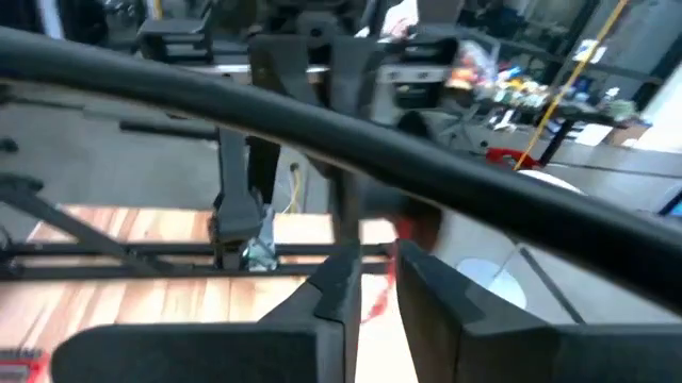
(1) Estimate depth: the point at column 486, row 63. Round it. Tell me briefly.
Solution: I'd say 217 centimetres.
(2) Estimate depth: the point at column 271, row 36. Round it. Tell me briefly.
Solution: I'd say 18 centimetres.
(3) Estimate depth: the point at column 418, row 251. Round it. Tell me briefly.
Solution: I'd say 9 centimetres.
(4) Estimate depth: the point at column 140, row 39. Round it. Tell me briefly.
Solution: I'd say 19 centimetres.
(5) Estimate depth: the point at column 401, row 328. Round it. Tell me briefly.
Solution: I'd say 64 centimetres.
